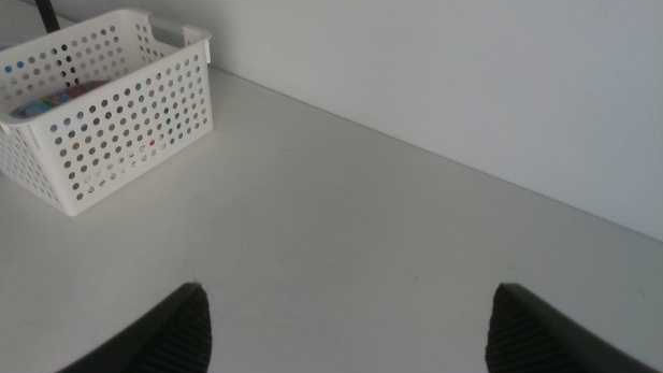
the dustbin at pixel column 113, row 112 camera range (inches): 22
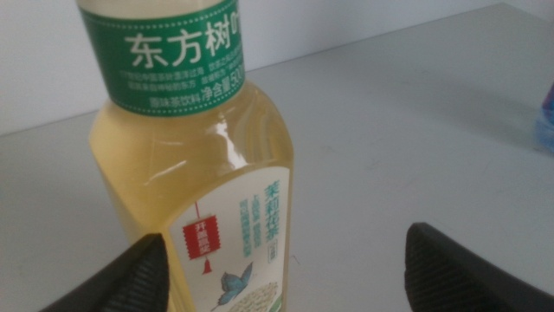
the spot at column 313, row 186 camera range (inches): 12
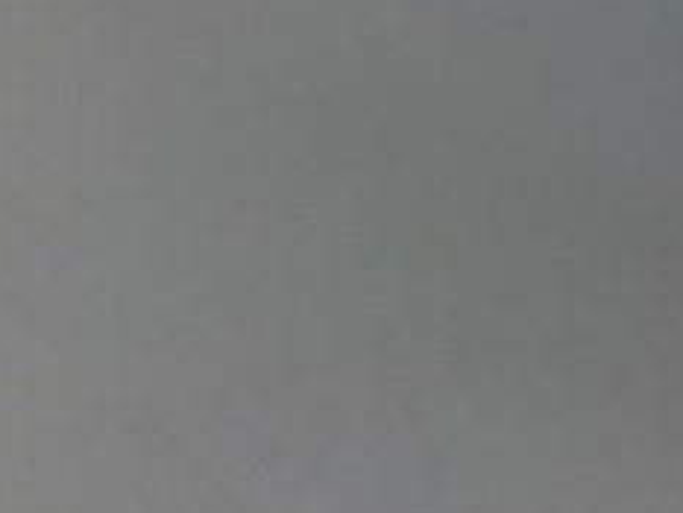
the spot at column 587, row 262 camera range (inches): 19
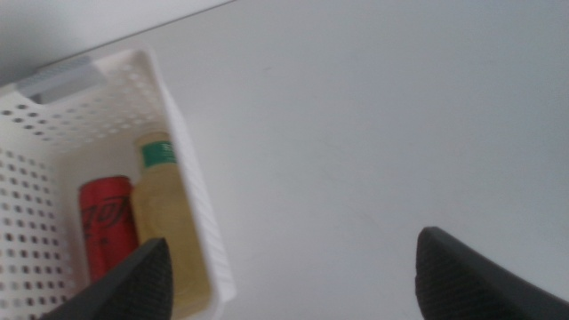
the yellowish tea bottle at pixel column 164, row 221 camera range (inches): 15
